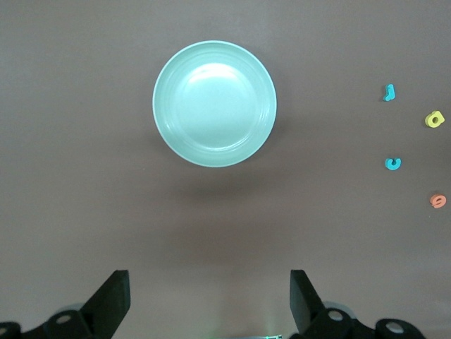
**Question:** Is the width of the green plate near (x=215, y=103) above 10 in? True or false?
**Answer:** False.

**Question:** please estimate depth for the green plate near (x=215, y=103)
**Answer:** 45.1 cm.

